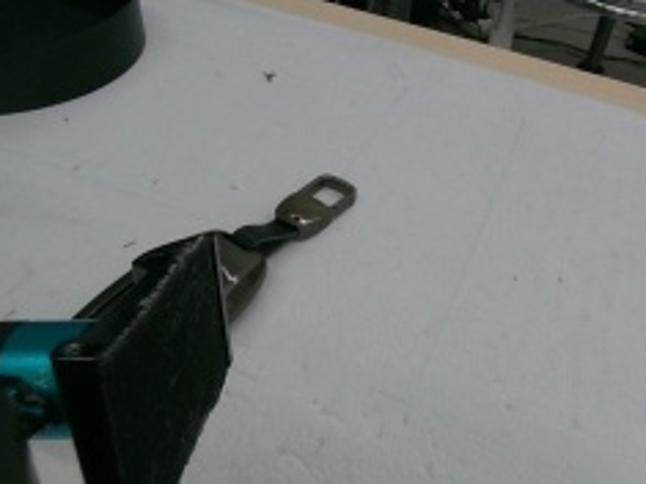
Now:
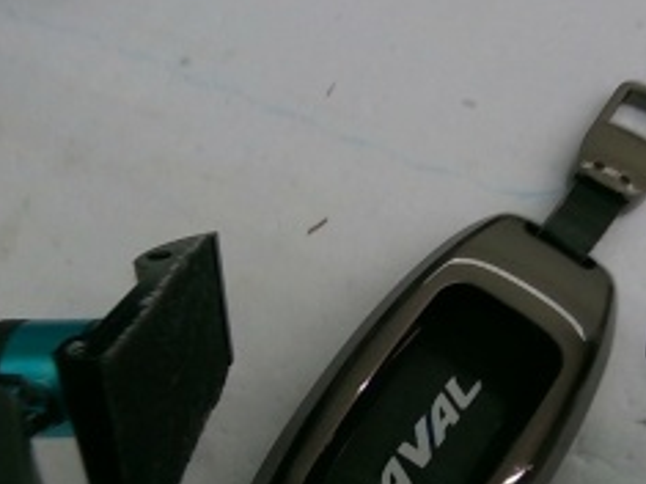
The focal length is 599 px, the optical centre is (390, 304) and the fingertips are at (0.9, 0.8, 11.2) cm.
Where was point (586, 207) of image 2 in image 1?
[270, 231]
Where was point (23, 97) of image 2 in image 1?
out of view
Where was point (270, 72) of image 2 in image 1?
[123, 172]
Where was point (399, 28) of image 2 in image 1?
[204, 151]
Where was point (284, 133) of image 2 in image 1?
[124, 201]
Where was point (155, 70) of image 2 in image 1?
[58, 171]
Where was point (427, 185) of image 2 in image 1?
[197, 226]
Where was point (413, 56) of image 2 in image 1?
[208, 164]
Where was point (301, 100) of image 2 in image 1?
[137, 186]
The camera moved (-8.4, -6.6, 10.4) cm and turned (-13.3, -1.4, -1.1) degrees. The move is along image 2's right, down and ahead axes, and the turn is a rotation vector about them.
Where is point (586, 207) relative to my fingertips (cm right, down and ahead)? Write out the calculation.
Match in image 1: (270, 231)
Lens distortion: small
With the camera's turn undone = (270, 231) rotated by (13.3, 1.4, 1.1) degrees = (282, 81)
Disparity in x = 282 − 586 = -304 px
Pixels from centre = 282 − 390 = -108 px
Depth = (focal length × move right − pixels from centre × move ahead) ÷ disparity = (599 × (-8.4) − (-108) × 10.4) ÷ (-304) = (-5031.6 − (-1123.2)) ÷ (-304) = -3908.4 ÷ (-304) = 12.9 cm
Right of the camera = (x − centre x) × depth ÷ focal length = (586 − 390) × 12.9 ÷ 599 = 4.2 cm
Down from the camera = (y − centre y) × depth ÷ focal length = (207 − 304) × 12.9 ÷ 599 = -2.1 cm
From the fingertips = (right, down, depth) − fingertips = (4.2, -2.1, 12.9) − (0.9, 0.8, 11.2) = (3.3, -2.9, 1.7) cm
Would closing now pinch that exact spot? no
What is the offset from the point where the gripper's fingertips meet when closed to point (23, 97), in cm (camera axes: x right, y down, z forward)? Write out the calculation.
Match in image 1: out of view, so can't triangulate
Estimated depth ≈ 14.0 cm
Right of the camera = (x − centre x) × depth ÷ focal length = (23 − 390) × 14.0 ÷ 599 = -8.6 cm
Down from the camera = (y − centre y) × depth ÷ focal length = (97 − 304) × 14.0 ÷ 599 = -4.8 cm
From the fingertips = (right, down, depth) − fingertips = (-8.6, -4.8, 14.0) − (0.9, 0.8, 11.2) = (-9.5, -5.6, 2.8) cm
Would closing now pinch that exact spot? no
